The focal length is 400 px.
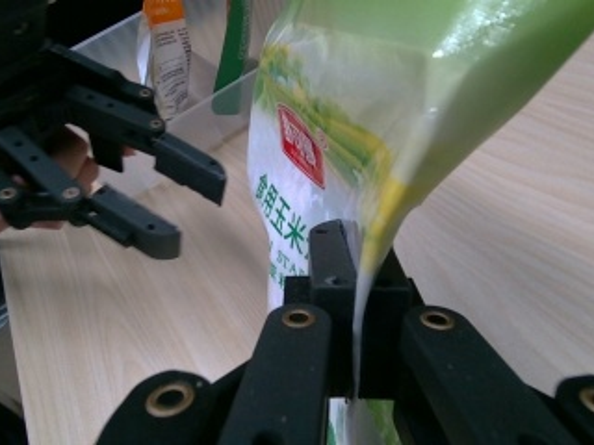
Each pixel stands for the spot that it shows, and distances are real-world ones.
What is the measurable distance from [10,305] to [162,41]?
10.00 inches

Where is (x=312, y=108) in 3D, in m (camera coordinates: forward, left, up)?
(0.121, -0.005, 0.034)

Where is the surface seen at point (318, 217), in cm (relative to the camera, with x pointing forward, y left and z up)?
(13.1, -0.7, 0.2)

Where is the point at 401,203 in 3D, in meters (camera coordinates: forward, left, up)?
(0.073, -0.019, 0.004)

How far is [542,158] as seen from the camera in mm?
275

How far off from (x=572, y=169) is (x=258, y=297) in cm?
22.4

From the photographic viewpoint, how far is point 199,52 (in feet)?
1.498

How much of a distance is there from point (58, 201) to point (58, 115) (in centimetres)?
5.8

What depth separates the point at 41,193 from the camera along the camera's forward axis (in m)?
0.173

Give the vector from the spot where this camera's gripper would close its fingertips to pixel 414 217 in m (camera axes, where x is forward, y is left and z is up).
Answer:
(0.161, -0.069, 0.010)

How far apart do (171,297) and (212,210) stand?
0.265 feet

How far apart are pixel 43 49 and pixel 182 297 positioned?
168 mm

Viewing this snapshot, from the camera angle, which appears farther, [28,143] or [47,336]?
[47,336]

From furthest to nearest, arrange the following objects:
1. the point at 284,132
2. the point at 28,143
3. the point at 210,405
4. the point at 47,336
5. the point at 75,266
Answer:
1. the point at 75,266
2. the point at 47,336
3. the point at 28,143
4. the point at 284,132
5. the point at 210,405

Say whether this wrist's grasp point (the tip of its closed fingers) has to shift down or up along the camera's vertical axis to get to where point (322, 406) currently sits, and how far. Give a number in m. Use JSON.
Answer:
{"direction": "down", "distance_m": 0.017}

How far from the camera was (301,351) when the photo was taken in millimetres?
62

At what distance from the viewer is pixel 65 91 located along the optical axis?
20.2cm

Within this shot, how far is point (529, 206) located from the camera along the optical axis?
0.254m

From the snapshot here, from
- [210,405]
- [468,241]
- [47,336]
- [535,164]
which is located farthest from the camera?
[47,336]

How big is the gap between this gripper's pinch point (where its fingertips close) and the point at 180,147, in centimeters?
12.3

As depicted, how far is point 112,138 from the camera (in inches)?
8.48

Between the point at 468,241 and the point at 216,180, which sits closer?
the point at 216,180

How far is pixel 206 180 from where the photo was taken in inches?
7.99

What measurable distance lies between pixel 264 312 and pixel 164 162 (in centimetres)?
11.2

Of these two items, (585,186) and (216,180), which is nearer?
(216,180)

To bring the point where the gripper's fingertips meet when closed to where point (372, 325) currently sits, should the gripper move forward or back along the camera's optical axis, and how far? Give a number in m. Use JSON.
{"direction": "back", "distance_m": 0.036}

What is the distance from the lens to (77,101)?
0.200m
